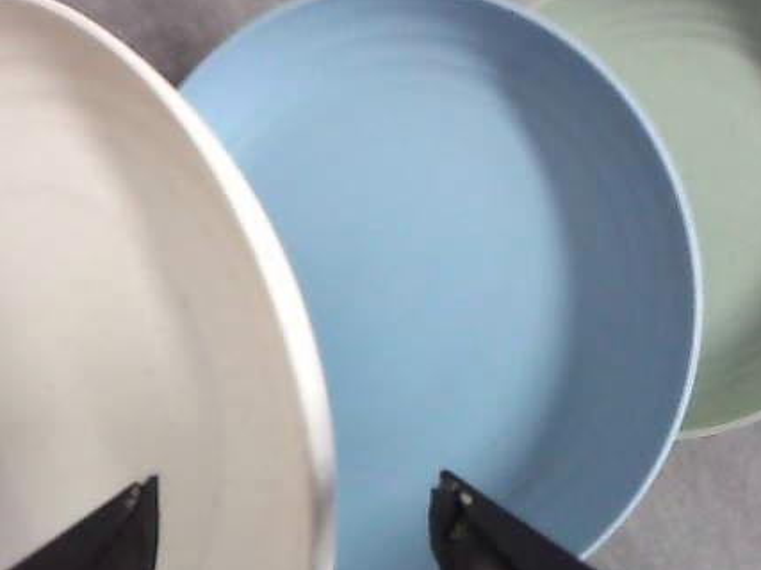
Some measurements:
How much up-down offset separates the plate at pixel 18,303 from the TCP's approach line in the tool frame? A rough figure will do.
In the eye-in-hand camera, the up/down gap between the gripper's aim and the plate at pixel 18,303 is 5 mm up.
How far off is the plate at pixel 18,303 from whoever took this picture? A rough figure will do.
In camera coordinates, the plate at pixel 18,303 has a depth of 216 mm.
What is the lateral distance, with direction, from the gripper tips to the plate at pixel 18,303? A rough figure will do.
The sideways correction needed to align the end effector with the plate at pixel 18,303 is 74 mm to the left.
